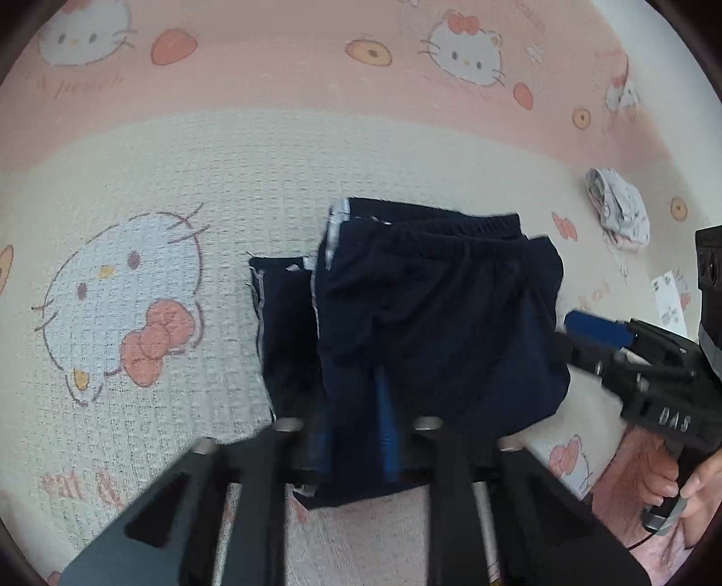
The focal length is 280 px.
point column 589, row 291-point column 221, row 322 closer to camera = point column 221, row 322
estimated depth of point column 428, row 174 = 21 cm
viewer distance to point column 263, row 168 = 17 cm
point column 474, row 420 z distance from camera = 14 cm
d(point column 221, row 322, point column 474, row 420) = 15 cm
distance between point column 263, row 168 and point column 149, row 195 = 8 cm
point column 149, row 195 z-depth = 14 cm
